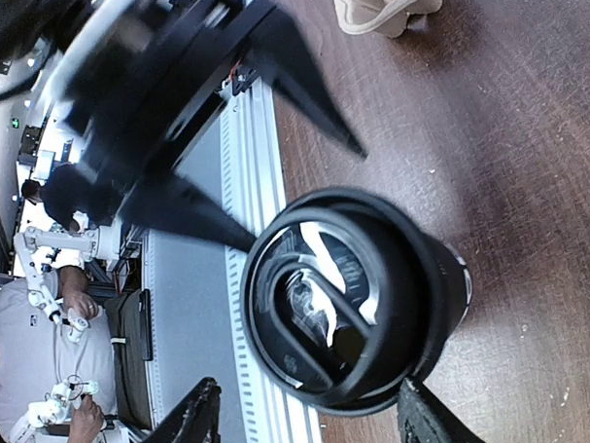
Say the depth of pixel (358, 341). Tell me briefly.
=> In this image, the depth of pixel (358, 341) is roughly 0.101 metres.
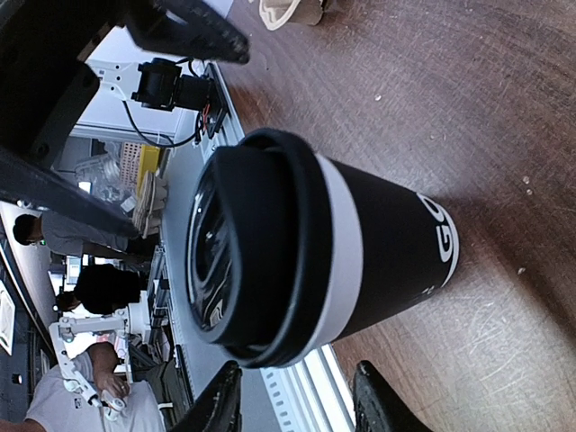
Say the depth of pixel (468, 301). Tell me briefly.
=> In this image, the depth of pixel (468, 301) is roughly 0.142 metres.
